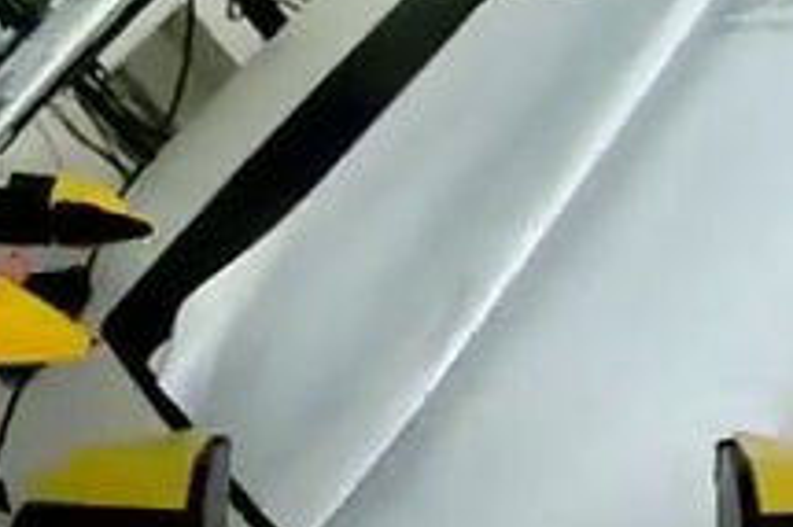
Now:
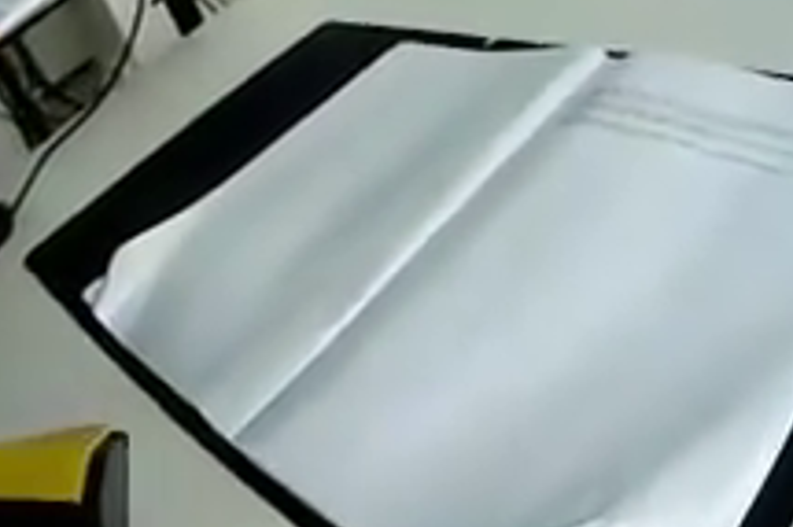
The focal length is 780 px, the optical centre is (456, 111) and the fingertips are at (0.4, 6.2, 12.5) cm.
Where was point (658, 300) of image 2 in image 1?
out of view
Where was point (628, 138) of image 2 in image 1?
out of view
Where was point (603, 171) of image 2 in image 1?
[777, 82]
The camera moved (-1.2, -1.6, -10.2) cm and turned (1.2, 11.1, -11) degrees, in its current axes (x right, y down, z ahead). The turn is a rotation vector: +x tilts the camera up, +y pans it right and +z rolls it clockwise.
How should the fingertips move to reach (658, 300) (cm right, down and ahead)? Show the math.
In image 1: out of view, so can't triangulate
Depth by eye ~ 28.8 cm
Right of the camera ~ 7.8 cm
Down from the camera ~ 7.3 cm
From the fingertips = (right, down, depth) - fingertips = (7.8, 7.3, 28.8) - (0.4, 6.2, 12.5) = (7.4, 1.1, 16.3) cm
Would the fingertips close on that exact spot? no
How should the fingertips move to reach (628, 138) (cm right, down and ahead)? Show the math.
In image 1: out of view, so can't triangulate
Depth by eye ~ 37.4 cm
Right of the camera ~ 8.4 cm
Down from the camera ~ 1.3 cm
From the fingertips = (right, down, depth) - fingertips = (8.4, 1.3, 37.4) - (0.4, 6.2, 12.5) = (8.0, -4.9, 24.9) cm
Would the fingertips close on that exact spot? no
